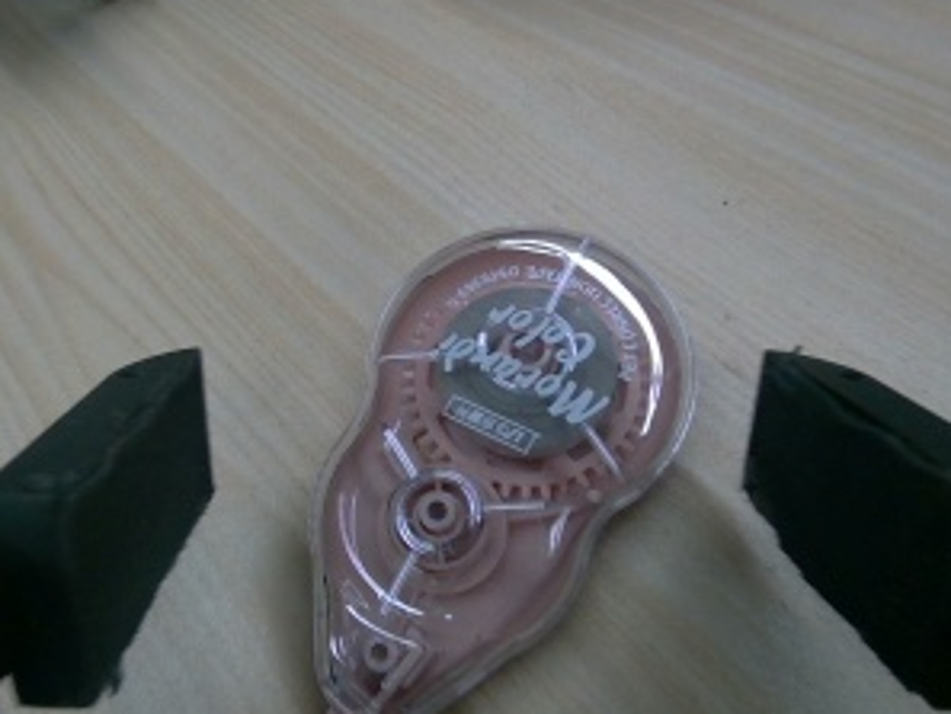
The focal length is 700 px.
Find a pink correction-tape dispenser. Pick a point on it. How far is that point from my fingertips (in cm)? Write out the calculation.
Where the fingertips would meet: at (473, 379), depth: about 11.2 cm
Pink correction-tape dispenser: at (494, 475), depth: about 10.4 cm
Ahead = object depth - fingertip depth = 10.4 - 11.2 = -0.8 cm
Right of the fingertips: about 0.3 cm
Down from the fingertips: about 1.4 cm
Straight-line distance = sqrt(ahead^2 + right^2 + down^2) = sqrt((-0.8)^2 + 0.3^2 + 1.4^2) = 1.6 cm
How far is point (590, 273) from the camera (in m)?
0.12
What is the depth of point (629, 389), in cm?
10.9
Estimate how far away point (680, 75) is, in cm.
15.3
